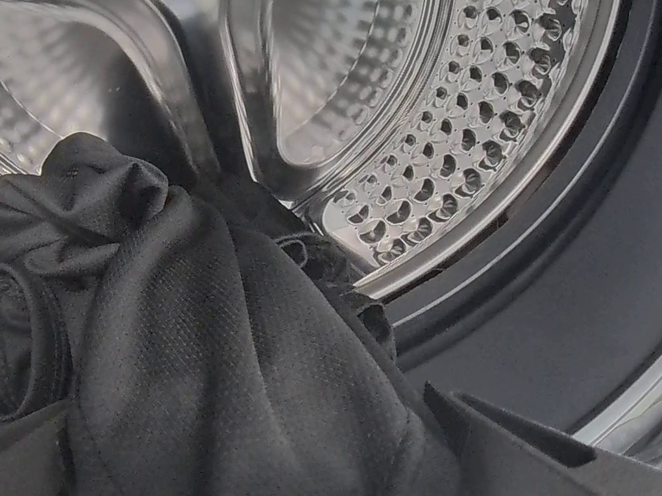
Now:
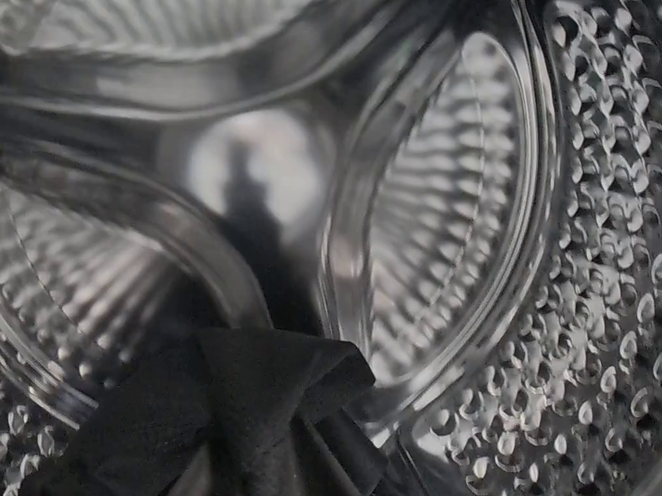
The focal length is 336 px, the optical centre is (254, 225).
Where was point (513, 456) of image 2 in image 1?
[398, 214]
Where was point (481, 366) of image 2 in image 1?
[380, 154]
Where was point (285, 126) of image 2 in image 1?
out of view
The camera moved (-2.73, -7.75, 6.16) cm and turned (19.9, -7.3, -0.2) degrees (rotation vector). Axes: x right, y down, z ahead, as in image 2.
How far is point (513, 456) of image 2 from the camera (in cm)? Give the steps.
Match in image 1: (398, 214)
Lens distortion: too large to triangulate
Estimated depth: about 16.6 cm
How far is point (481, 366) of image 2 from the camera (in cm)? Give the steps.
Match in image 1: (380, 154)
Lens distortion: too large to triangulate
Estimated depth: about 23.0 cm
